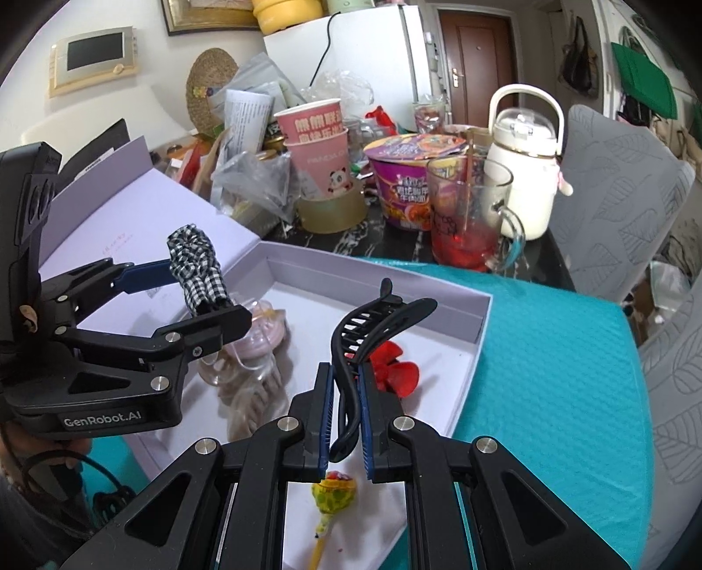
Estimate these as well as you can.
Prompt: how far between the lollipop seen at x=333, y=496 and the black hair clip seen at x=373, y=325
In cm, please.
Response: around 10.0 centimeters

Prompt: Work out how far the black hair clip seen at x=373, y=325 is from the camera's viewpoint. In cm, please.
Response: around 13.3 centimeters

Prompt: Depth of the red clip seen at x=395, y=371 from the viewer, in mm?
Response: around 164 millimeters

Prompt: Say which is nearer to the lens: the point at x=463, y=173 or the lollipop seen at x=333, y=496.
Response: the lollipop seen at x=333, y=496

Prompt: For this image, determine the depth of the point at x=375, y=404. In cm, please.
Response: around 8.7 centimeters

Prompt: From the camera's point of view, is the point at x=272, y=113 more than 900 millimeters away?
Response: no

